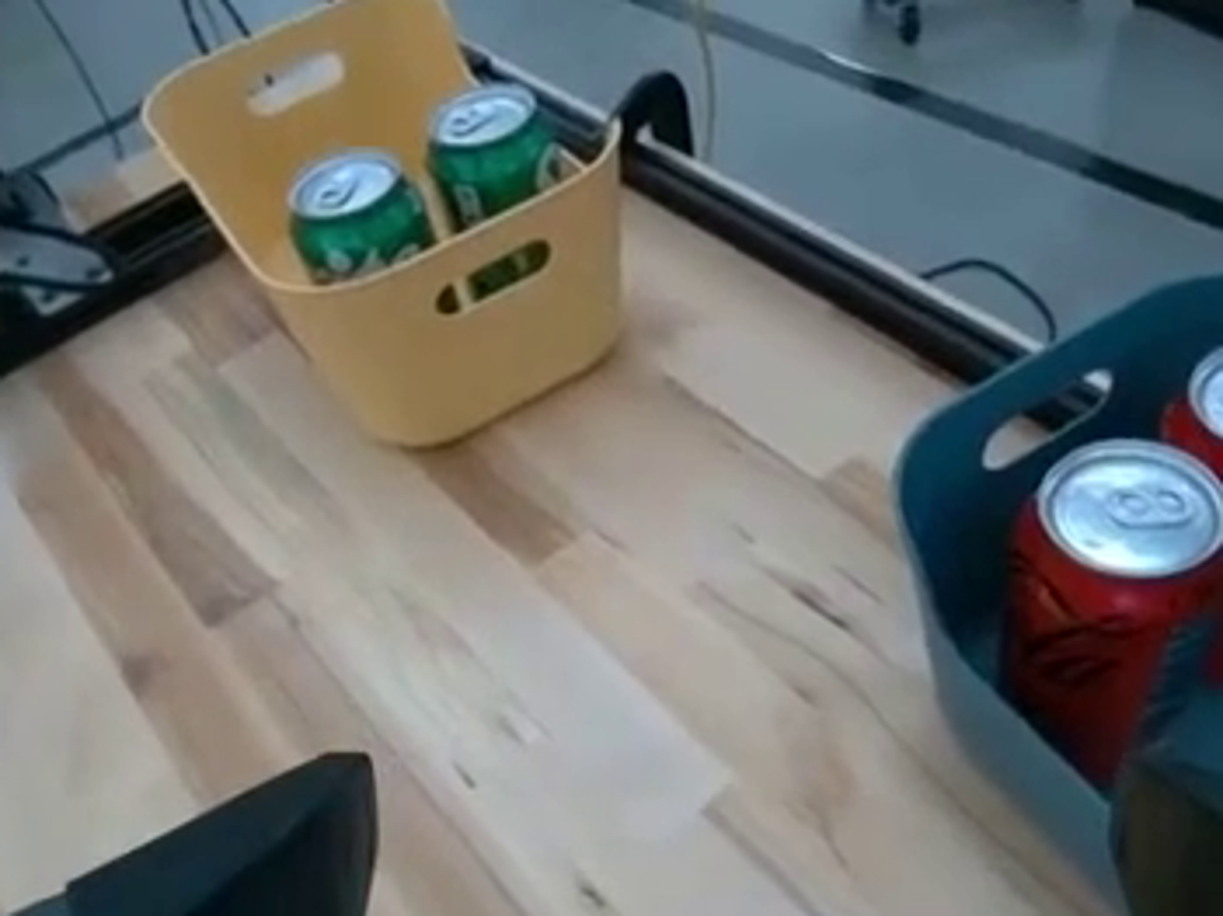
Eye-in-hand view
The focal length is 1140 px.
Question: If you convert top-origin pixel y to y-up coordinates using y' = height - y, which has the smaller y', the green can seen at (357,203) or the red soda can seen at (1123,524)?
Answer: The red soda can

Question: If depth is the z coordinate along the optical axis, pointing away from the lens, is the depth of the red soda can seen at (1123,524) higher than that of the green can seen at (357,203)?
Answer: No

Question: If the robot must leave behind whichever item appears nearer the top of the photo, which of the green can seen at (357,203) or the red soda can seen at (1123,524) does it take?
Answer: The red soda can

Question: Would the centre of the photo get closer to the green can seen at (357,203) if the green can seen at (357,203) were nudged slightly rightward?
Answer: Yes

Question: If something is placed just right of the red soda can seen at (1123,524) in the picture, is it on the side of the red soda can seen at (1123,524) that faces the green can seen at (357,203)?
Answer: No

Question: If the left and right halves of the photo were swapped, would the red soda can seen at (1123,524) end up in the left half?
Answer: Yes

